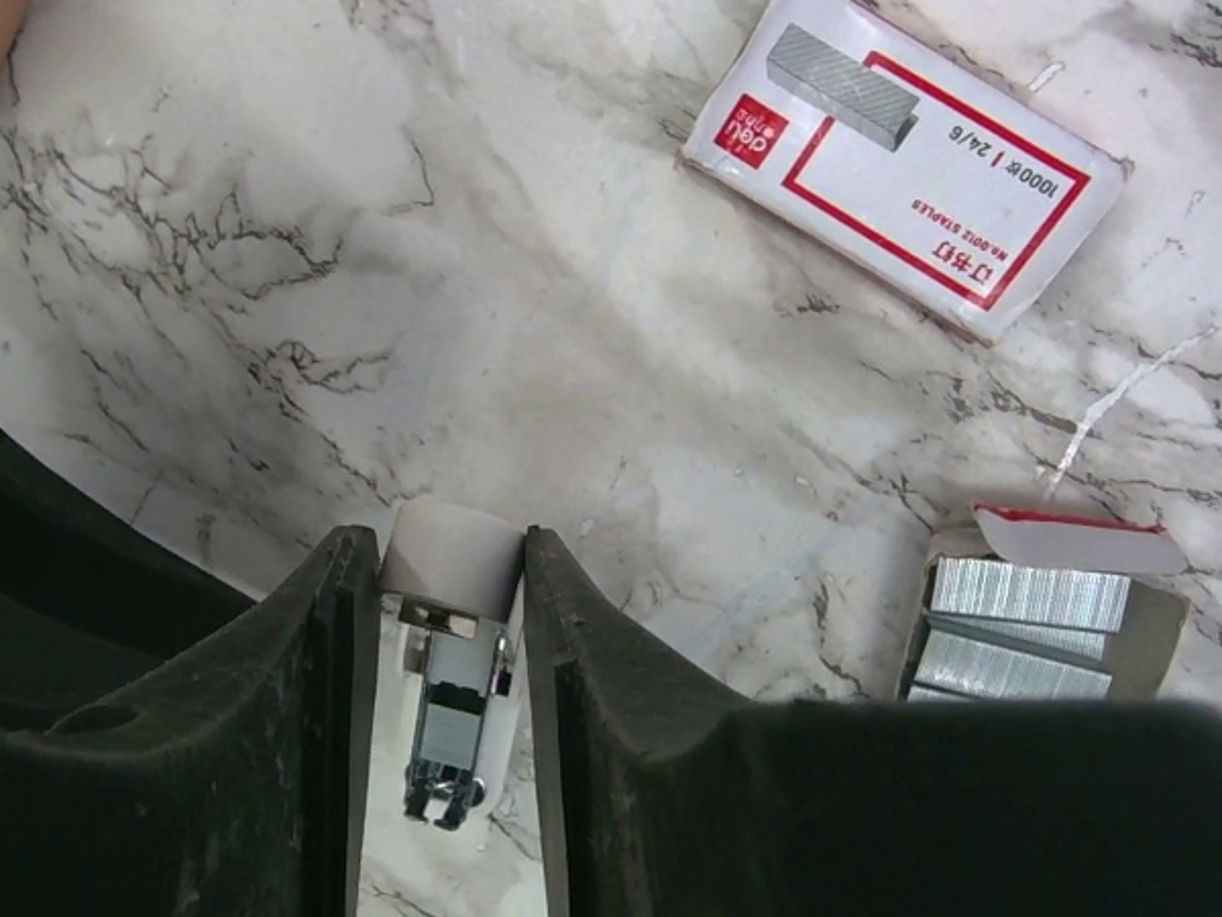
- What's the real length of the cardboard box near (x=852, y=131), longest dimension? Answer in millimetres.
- 67 millimetres
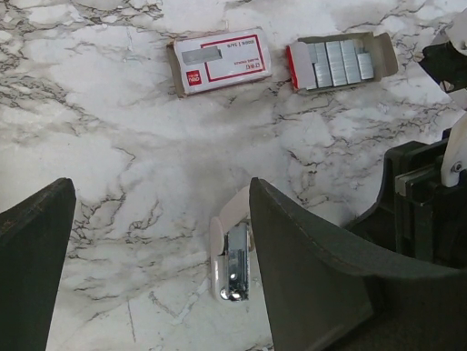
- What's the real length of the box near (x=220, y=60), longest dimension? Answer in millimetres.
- 71 millimetres
